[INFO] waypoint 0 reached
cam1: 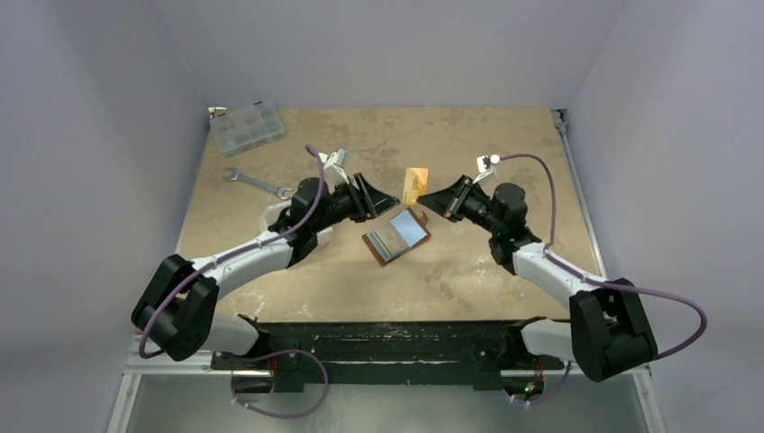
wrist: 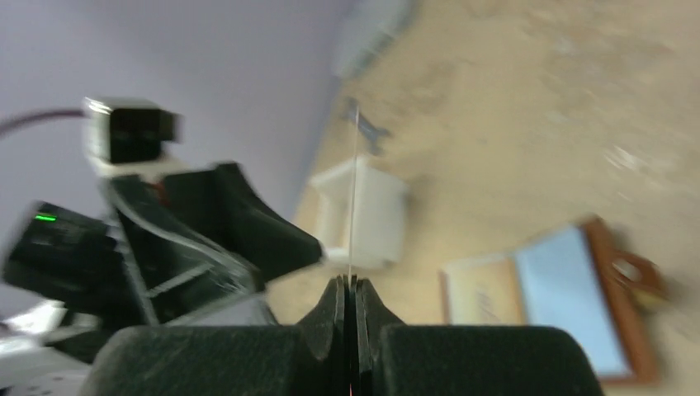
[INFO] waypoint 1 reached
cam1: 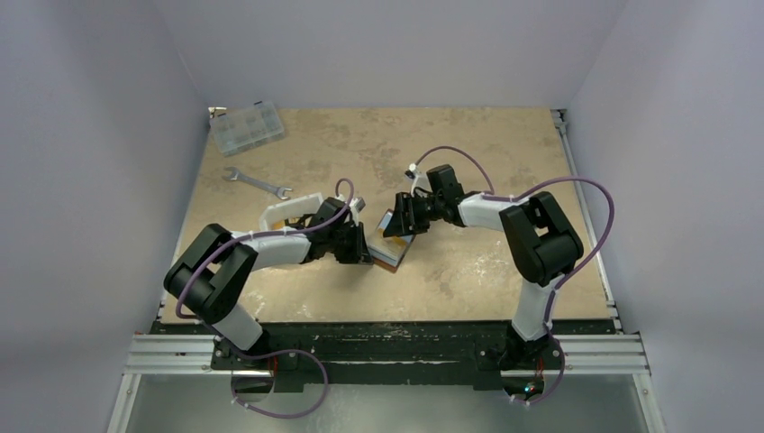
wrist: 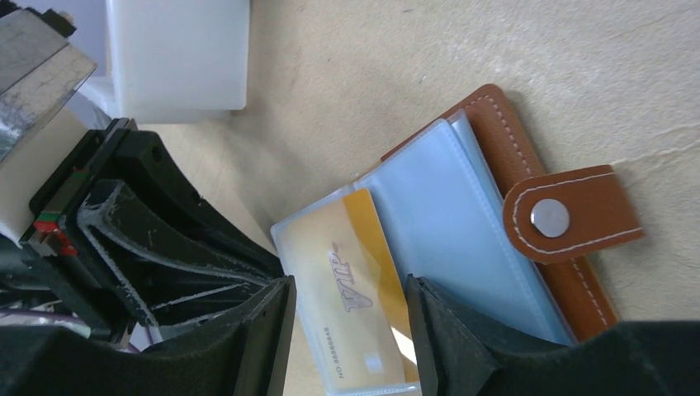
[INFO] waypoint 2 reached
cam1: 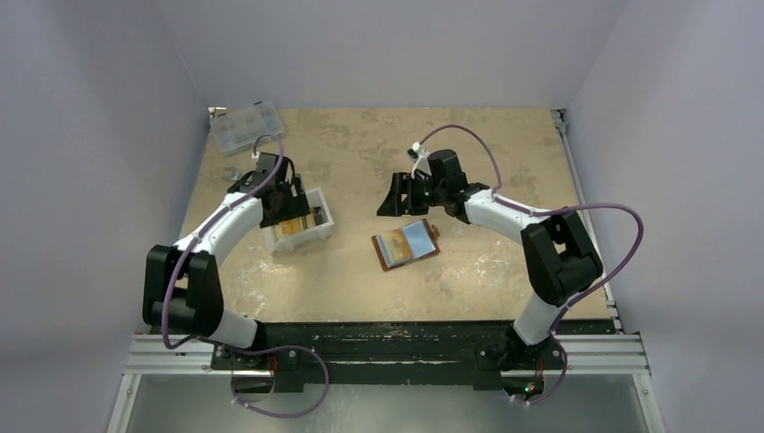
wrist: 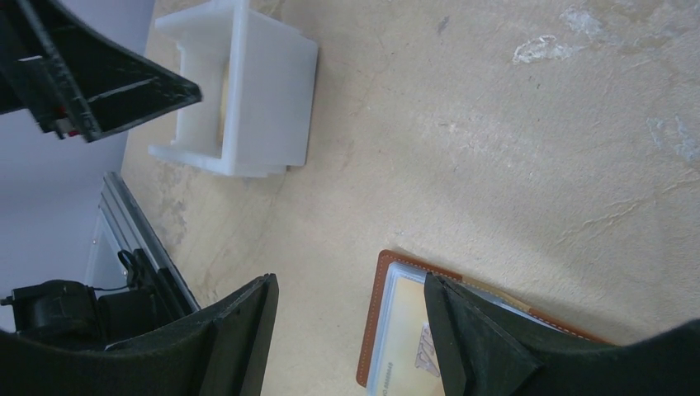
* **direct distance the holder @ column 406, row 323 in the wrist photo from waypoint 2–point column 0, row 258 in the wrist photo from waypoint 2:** 29 inches
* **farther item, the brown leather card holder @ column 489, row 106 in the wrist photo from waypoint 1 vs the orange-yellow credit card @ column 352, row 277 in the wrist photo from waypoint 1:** the orange-yellow credit card
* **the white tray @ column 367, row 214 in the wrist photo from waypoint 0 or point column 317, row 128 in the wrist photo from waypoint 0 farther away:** point column 317, row 128 in the wrist photo from waypoint 0
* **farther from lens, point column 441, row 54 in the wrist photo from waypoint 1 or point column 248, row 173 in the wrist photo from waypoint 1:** point column 248, row 173 in the wrist photo from waypoint 1
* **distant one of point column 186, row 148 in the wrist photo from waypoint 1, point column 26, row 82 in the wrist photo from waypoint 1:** point column 186, row 148 in the wrist photo from waypoint 1
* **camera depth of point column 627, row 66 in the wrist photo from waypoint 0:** 10 inches
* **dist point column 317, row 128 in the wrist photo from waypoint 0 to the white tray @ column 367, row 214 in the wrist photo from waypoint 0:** 18 inches
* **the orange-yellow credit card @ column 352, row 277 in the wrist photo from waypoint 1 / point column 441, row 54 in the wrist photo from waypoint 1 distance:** 4 inches
